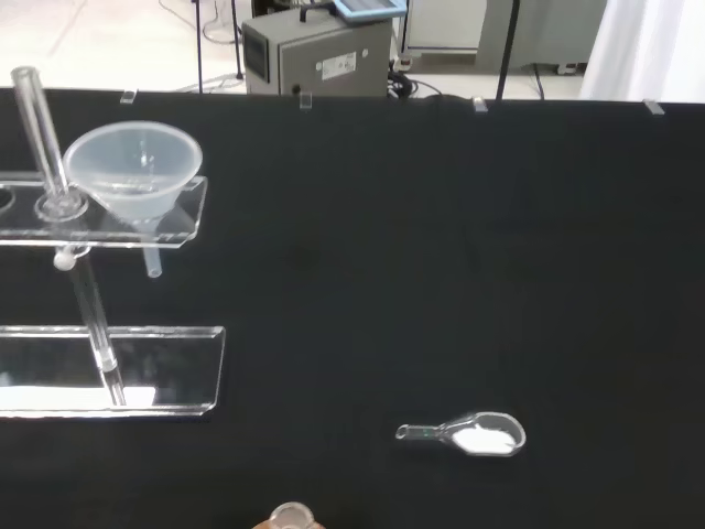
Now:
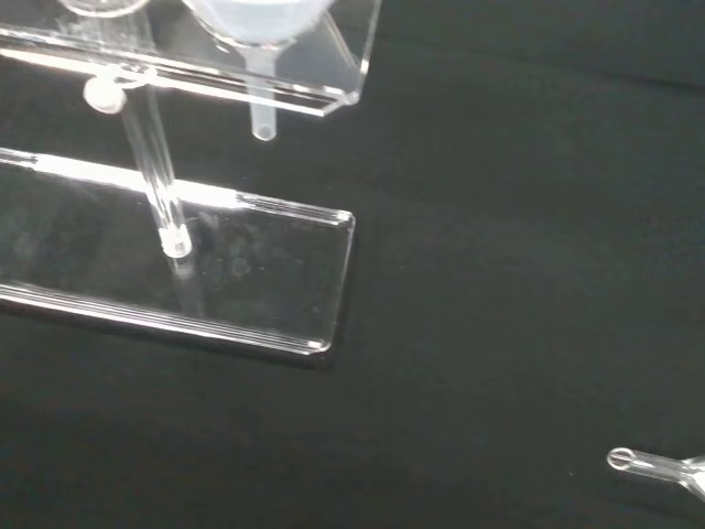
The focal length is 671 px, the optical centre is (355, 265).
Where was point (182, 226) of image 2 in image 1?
[110, 348]
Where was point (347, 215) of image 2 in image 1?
[220, 329]
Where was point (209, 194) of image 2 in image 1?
[126, 332]
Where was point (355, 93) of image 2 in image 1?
[193, 234]
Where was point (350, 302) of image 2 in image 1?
[227, 379]
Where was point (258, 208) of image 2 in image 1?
[161, 336]
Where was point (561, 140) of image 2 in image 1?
[356, 266]
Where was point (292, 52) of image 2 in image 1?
[162, 222]
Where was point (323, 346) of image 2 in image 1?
[211, 405]
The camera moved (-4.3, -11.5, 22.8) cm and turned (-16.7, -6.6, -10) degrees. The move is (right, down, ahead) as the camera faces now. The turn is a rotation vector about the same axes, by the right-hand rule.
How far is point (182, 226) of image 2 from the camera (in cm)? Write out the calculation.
Match in image 1: (110, 348)
Lens distortion: small
Corrected for the turn = (110, 348) rotated by (16.7, 6.6, 10) degrees = (198, 116)
Parallax in y = 116 − 226 = -110 px
Pixels from centre = 116 − 265 = -149 px
Depth = (focal length × move down − pixels from centre × move ahead) ÷ parallax = (671 × (-11.5) − (-149) × 22.8) ÷ (-110) = (-7716.5 − (-3397.2)) ÷ (-110) = -4319.3 ÷ (-110) = 39.3 cm
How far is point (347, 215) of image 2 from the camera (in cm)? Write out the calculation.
Match in image 1: (220, 329)
Lens distortion: small
Corrected for the turn = (220, 329) rotated by (16.7, 6.6, 10) degrees = (305, 115)
Parallax in y = 115 − 215 = -100 px
Pixels from centre = 115 − 265 = -150 px
Depth = (focal length × move down − pixels from centre × move ahead) ÷ parallax = (671 × (-11.5) − (-150) × 22.8) ÷ (-100) = (-7716.5 − (-3420)) ÷ (-100) = -4296.5 ÷ (-100) = 43.0 cm
